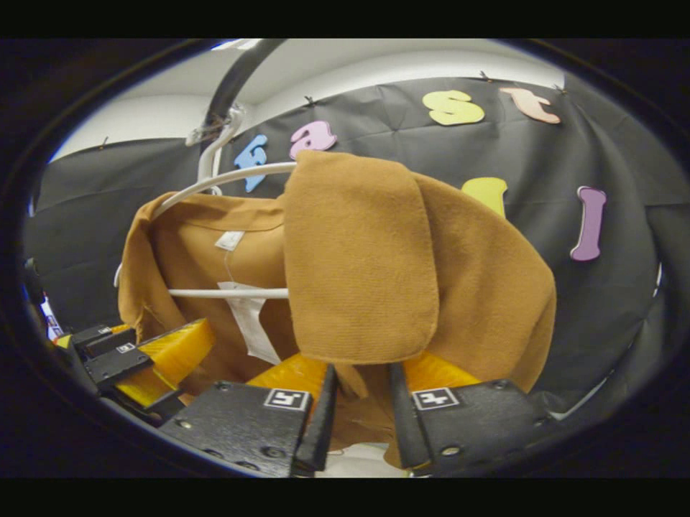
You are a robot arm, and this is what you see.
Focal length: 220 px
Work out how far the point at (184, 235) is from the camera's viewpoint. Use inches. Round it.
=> 6 inches.
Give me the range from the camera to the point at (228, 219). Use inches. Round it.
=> Roughly 6 inches.
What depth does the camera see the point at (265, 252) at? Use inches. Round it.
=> The point at (265, 252) sits about 5 inches away.
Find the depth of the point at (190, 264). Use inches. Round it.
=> About 6 inches.
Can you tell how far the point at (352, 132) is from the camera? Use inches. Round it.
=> Somewhere near 25 inches.
